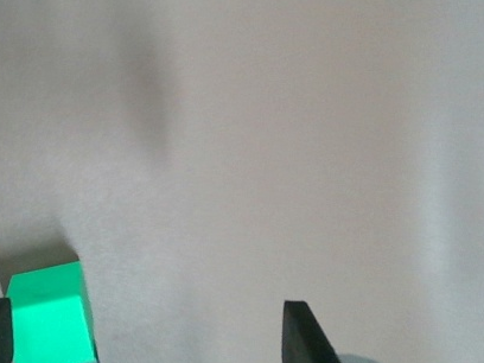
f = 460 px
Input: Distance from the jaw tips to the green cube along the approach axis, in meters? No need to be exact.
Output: 0.03
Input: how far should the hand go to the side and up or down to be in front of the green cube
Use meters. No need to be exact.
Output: left: 0.04 / down: 0.02
